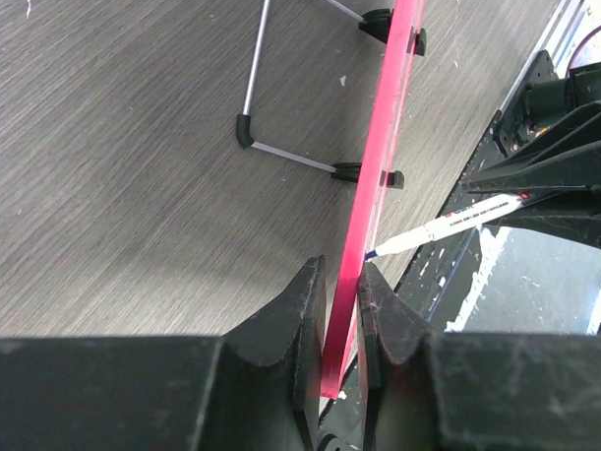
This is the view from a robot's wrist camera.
Is the white marker less than 50 mm from where the fingers end? No
